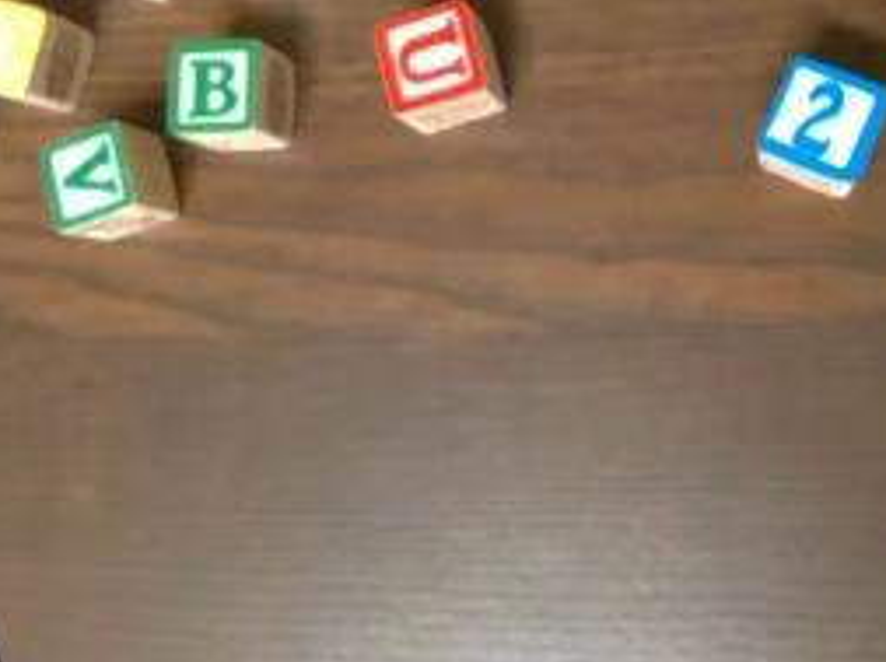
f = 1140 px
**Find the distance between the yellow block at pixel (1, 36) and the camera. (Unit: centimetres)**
I'd say 37.6 centimetres.

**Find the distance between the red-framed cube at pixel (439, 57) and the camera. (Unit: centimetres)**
I'd say 34.5 centimetres.

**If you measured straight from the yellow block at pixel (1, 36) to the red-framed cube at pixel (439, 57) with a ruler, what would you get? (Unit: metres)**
My estimate is 0.152 metres.

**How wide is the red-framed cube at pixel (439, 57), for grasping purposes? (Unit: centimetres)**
Something like 3.4 centimetres.

